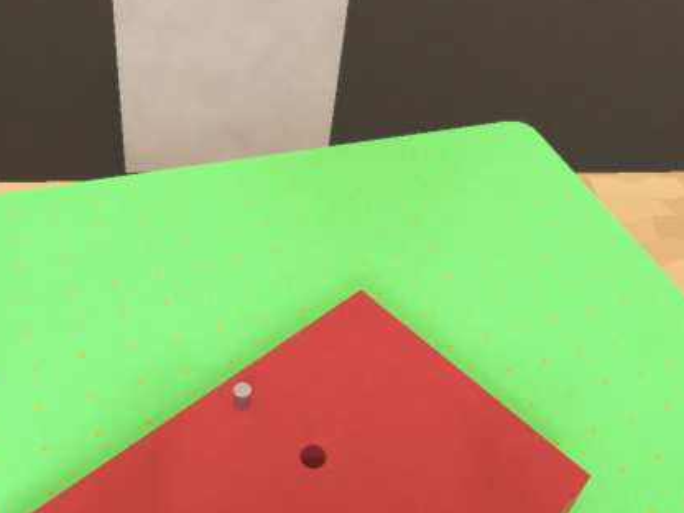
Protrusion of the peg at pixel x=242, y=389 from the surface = 0.6 cm
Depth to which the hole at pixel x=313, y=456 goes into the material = 0.7 cm
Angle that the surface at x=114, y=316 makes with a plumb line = 90 degrees
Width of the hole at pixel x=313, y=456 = 0.7 cm
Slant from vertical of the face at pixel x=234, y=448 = 90 degrees
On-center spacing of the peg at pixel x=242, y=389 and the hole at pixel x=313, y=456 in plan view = 2.5 cm
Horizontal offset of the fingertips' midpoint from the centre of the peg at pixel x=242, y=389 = 6.8 cm
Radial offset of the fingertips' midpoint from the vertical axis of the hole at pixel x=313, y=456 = 5.1 cm
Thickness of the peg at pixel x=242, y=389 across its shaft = 0.5 cm
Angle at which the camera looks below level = 45 degrees
